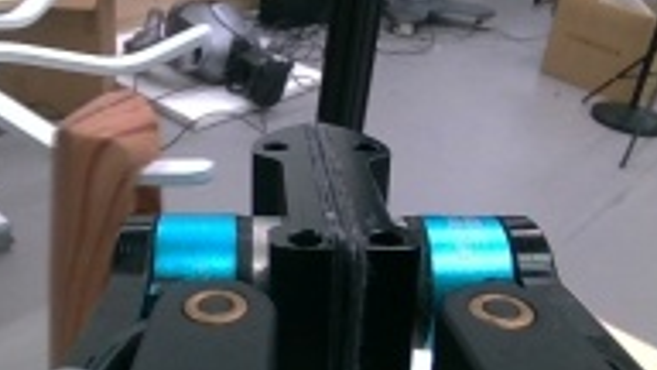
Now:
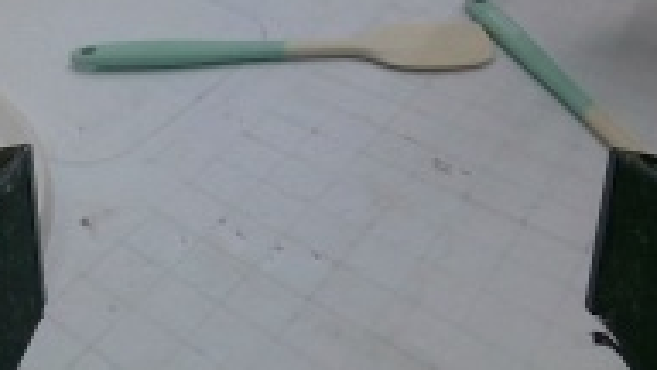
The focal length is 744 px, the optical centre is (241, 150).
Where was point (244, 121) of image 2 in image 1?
out of view
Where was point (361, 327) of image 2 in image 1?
out of view
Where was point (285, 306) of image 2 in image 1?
out of view
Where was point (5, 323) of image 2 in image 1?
on the gripper
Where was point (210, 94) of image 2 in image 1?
out of view
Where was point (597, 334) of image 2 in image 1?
out of view
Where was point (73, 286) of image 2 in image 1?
out of view
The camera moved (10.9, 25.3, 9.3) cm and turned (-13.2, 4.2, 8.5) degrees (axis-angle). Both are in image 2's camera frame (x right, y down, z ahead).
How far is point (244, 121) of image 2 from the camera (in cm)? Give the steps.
Same point in image 1: out of view, so can't triangulate
Depth by eye ≈ 32.8 cm
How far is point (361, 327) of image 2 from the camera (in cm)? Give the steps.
Same point in image 1: out of view, so can't triangulate
Depth by eye ≈ 24.4 cm
